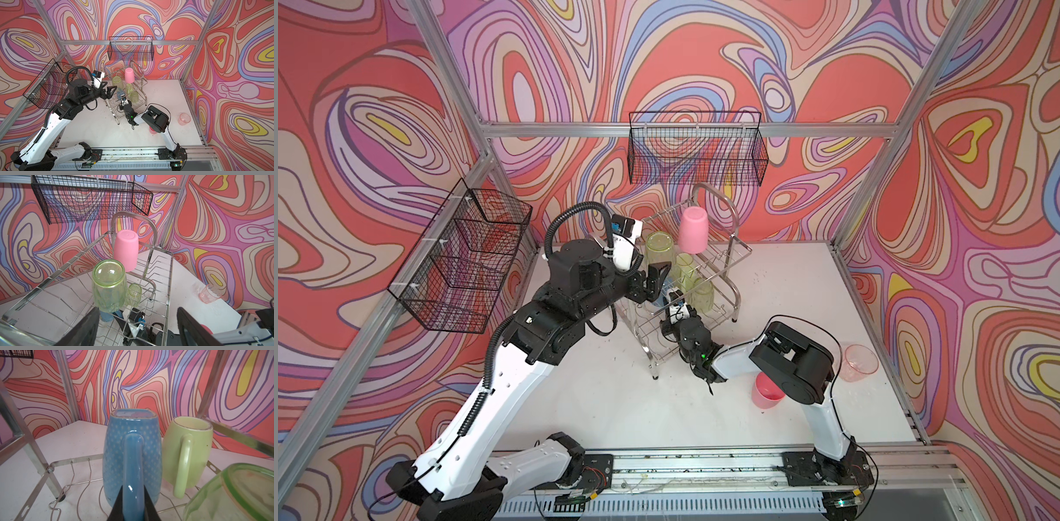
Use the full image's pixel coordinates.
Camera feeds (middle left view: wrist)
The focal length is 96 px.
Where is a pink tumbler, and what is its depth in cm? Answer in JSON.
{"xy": [126, 250], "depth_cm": 25.6}
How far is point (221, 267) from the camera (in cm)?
62.2
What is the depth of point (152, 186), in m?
0.546
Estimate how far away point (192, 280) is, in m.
0.691
